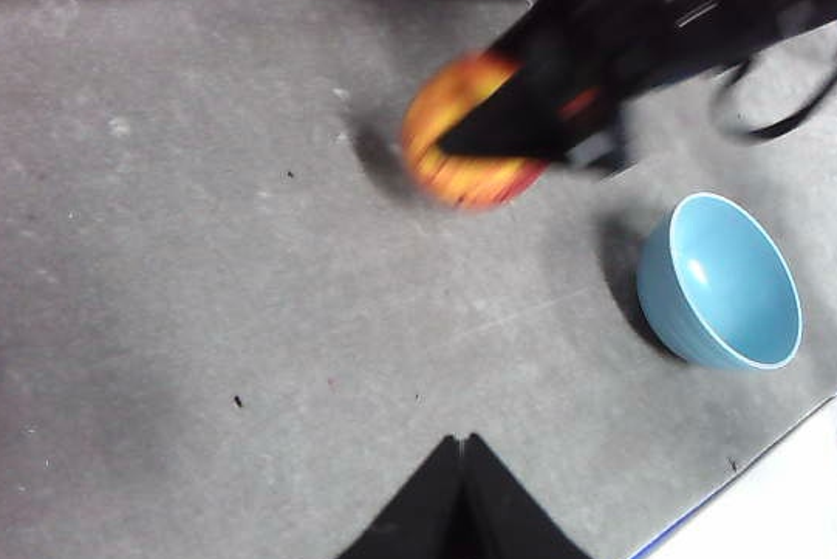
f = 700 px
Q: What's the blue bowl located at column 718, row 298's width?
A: 4.6 inches.
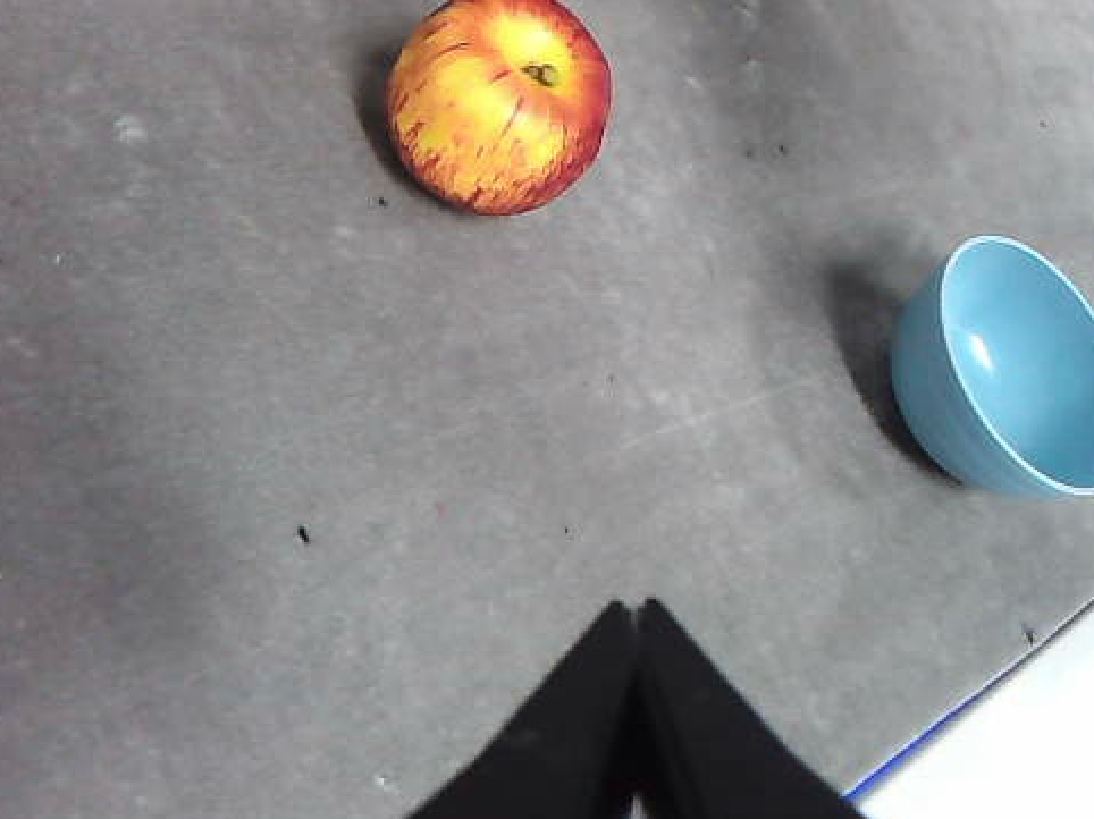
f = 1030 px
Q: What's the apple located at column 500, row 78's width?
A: 3.1 inches.
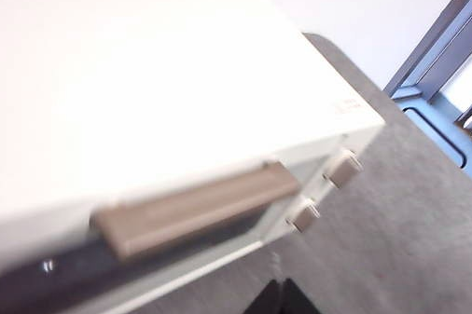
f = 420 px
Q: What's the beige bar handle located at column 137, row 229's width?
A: 1.0 inches.
